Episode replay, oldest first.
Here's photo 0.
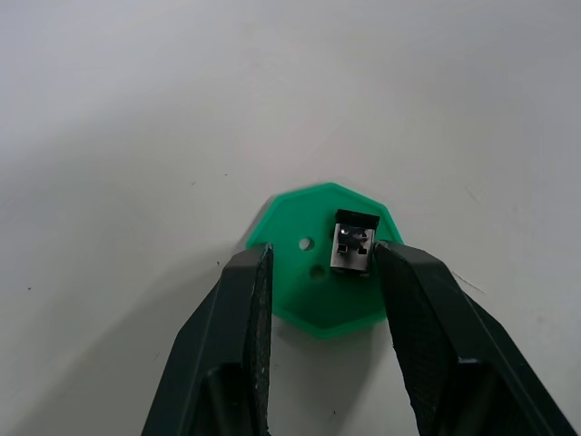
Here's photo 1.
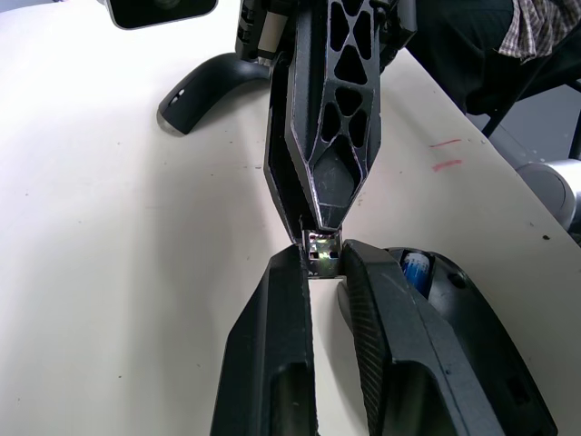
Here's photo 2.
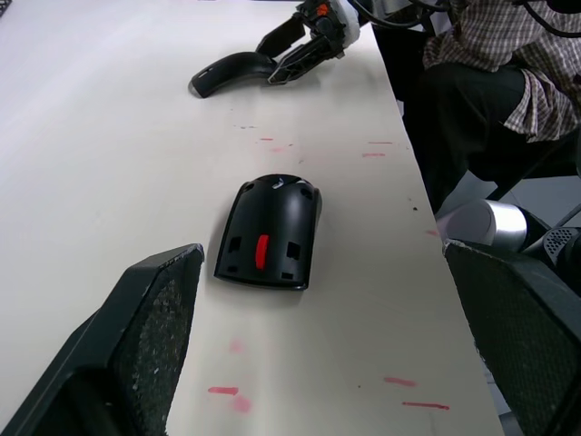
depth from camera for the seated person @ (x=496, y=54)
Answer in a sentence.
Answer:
It's about 30.0 in away.
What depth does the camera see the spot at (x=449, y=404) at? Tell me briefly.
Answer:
Looks like 6.8 in.
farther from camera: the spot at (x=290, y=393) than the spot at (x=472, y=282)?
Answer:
Yes
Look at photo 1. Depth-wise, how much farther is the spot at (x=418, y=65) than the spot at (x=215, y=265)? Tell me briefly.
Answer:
About 4.1 in further away.
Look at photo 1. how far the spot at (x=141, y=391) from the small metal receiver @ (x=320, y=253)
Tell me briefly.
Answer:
approx 5.3 in
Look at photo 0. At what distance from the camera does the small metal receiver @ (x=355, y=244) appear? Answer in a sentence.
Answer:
The camera is 4.1 in from the small metal receiver @ (x=355, y=244).
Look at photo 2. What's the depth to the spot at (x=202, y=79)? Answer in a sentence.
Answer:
The depth is 15.5 in.
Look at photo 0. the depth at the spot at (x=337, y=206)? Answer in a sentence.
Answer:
That's 4.6 in.
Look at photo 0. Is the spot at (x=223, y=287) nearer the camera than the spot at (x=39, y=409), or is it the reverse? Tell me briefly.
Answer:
The spot at (x=223, y=287).
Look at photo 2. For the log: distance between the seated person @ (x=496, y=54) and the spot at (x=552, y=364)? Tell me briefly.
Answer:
~35.1 in
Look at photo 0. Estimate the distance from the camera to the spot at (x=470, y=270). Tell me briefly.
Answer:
About 4.4 in.
